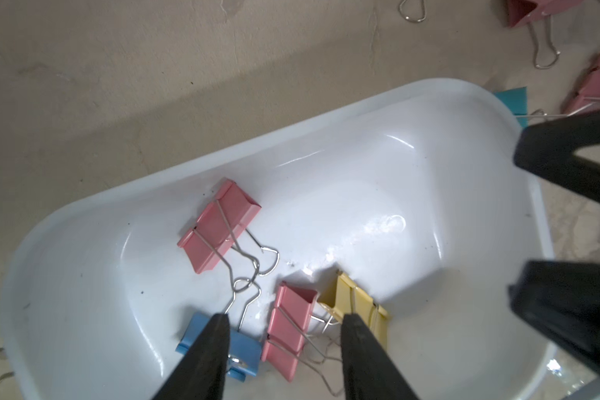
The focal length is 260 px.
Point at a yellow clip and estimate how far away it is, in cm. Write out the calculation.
Pixel: (344, 299)
Edges: (330, 287), (387, 337)
Span in pixels = √((387 − 330)² + (337 − 287)²) = 76 px
Real span ≈ 5.2 cm
Distance from the camera = focal length × real span ÷ span in pixels = 260 × 5.2 ÷ 76 = 17.8 cm
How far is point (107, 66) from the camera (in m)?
0.151
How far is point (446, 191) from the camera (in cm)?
17.5
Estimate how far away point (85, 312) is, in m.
0.134
